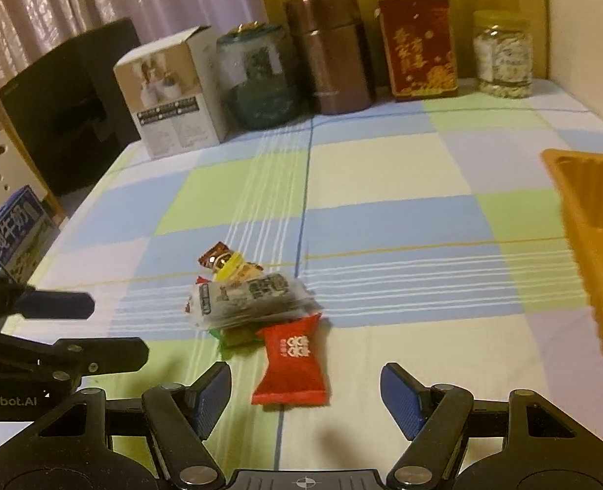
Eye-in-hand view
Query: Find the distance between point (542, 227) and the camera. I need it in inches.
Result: Roughly 11.1 inches from the viewpoint.
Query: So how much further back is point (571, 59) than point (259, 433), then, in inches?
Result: Point (571, 59) is farther by 9.5 inches.
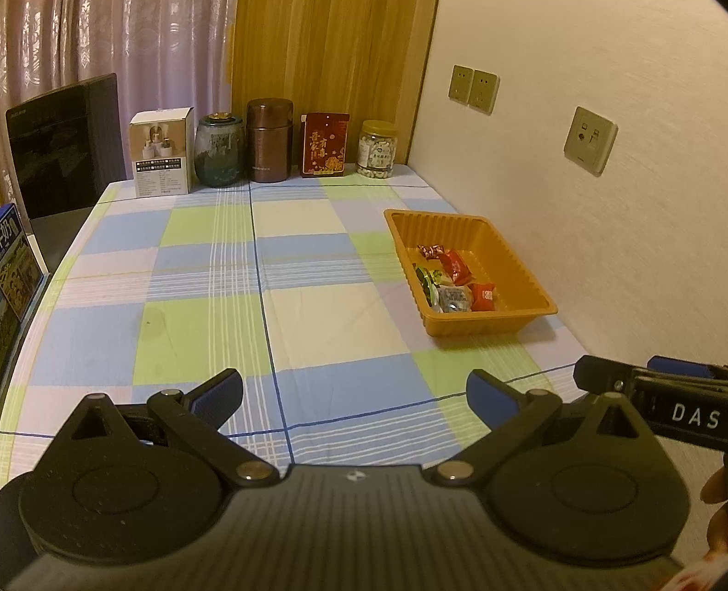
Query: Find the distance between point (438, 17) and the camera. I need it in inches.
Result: Roughly 27.0 inches from the viewpoint.
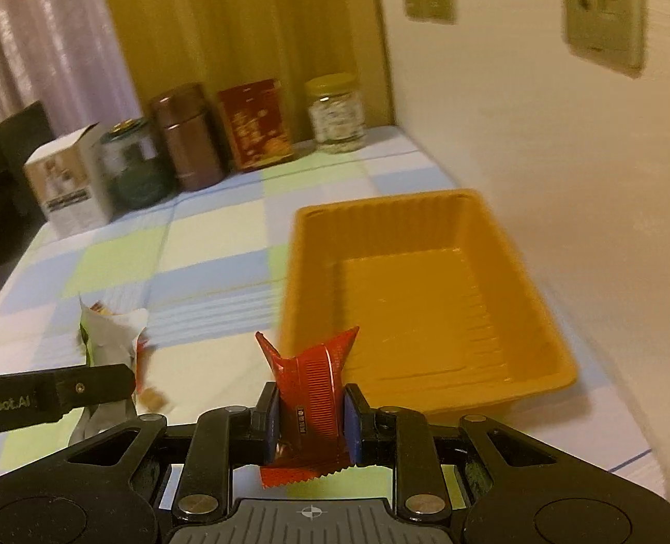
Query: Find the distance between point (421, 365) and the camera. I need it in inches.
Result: Roughly 13.2 inches from the viewpoint.
